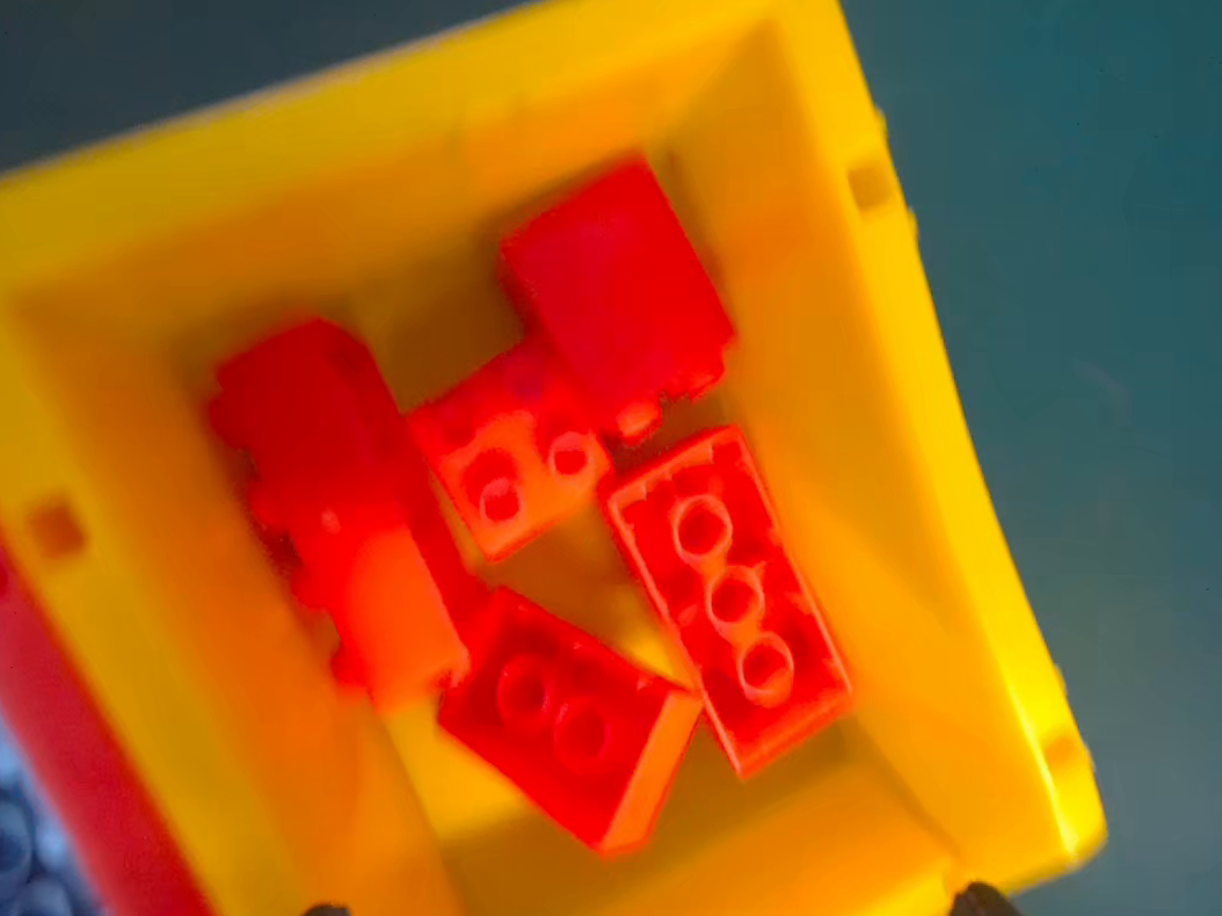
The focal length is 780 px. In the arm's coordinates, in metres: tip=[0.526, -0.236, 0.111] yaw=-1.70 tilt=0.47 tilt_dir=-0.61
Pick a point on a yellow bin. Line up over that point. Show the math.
Yellow bin: pixel (950, 444)
Where the gripper would land: (567, 722)
Offset right in the image ~ 0.056 m
Offset up in the image ~ 0.050 m
Image right, in the arm's axes = (cos(yaw), sin(yaw)) = (cos(-1.70), sin(-1.70)) = (-0.129, -0.992)
Image up, in the arm's axes = (-sin(yaw), cos(yaw)) = (0.992, -0.129)
Move = offset right * image right + offset up * image up = 0.056 * (-0.129, -0.992) + 0.050 * (0.992, -0.129) = (0.042, -0.062) m
Target = tip + move = (0.526, -0.236) + (0.042, -0.062) = (0.568, -0.298) m
Length of the move = sqrt(0.042**2 + (-0.062)**2) = 0.075 m
Lined up already (within 0.02 m)? 0.075 >= 0.02, so no
